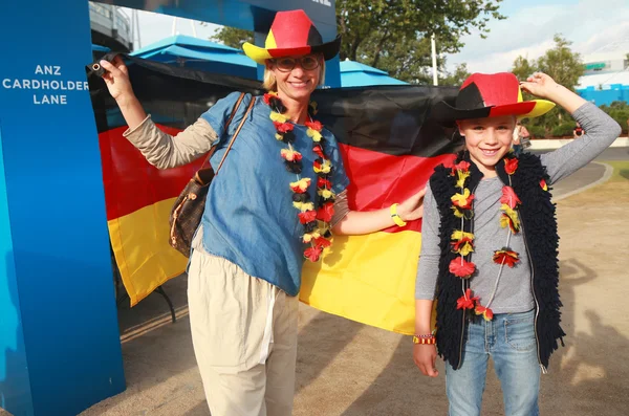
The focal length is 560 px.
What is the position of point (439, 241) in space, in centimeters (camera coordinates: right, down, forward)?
(51, 14, 227)

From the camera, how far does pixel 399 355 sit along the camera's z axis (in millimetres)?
4328

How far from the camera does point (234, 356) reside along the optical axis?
2.19m

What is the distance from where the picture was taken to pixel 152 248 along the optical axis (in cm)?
363

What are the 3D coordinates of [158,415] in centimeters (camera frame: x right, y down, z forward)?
(-99, 131, 353)

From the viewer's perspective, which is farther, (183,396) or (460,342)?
(183,396)

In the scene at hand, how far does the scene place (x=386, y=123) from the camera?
2.92 meters

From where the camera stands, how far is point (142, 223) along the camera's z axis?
11.6ft

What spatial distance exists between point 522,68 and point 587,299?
28.3 m

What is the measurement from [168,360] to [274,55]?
2.93 metres

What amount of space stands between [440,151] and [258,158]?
1.08 meters

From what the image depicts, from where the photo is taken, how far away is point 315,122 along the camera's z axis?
2564 mm

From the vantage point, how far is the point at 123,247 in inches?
136

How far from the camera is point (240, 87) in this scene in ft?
10.2

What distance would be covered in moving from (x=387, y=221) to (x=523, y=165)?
2.16 ft

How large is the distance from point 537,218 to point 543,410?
5.93ft

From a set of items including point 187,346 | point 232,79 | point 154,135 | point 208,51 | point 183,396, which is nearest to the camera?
point 154,135

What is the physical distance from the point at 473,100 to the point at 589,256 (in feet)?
17.5

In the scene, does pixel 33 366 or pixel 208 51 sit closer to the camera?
pixel 33 366

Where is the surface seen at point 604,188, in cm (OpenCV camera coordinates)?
(616, -42, 1185)

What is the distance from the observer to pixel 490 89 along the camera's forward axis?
7.07 feet

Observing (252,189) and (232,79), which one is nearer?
(252,189)

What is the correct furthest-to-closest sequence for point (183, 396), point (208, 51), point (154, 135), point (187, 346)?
point (208, 51) > point (187, 346) > point (183, 396) > point (154, 135)
